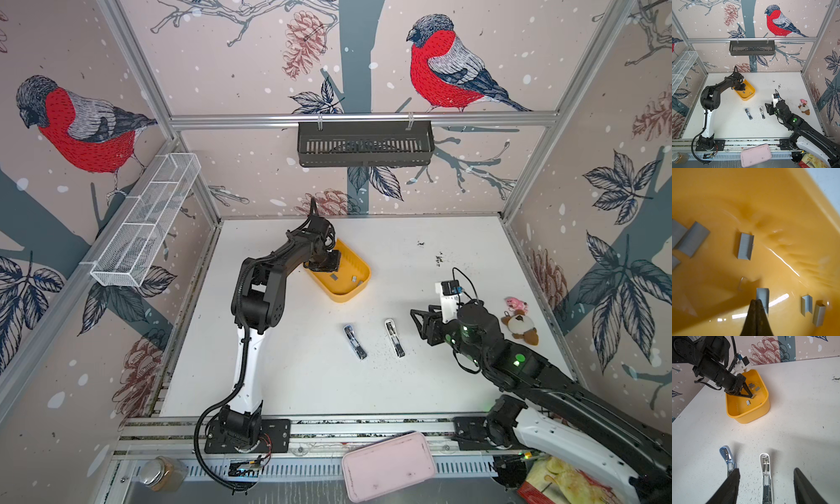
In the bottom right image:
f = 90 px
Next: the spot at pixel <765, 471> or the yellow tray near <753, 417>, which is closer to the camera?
The spot at pixel <765, 471>.
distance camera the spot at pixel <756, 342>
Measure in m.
Around 0.53m.
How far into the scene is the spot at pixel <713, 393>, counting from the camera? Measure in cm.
Around 59cm.
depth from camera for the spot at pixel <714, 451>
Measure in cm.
Around 37cm.
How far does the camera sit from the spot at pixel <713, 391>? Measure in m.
Around 0.61m.
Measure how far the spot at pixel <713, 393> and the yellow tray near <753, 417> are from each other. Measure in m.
Around 0.37m.
